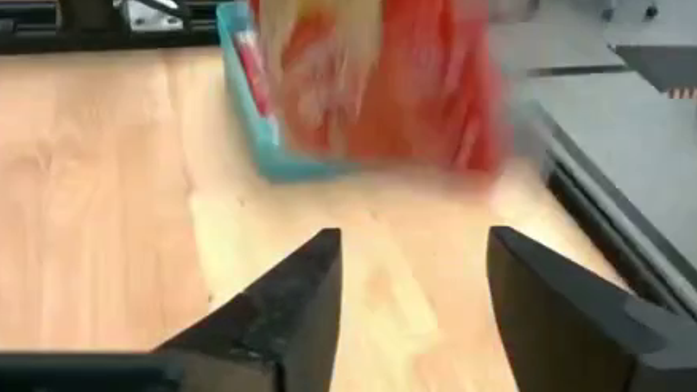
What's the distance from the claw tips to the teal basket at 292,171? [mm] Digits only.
303
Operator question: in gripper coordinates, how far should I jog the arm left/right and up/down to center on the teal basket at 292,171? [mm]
left 68; down 95
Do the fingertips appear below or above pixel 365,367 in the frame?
above
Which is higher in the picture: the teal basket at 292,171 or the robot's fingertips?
the teal basket at 292,171
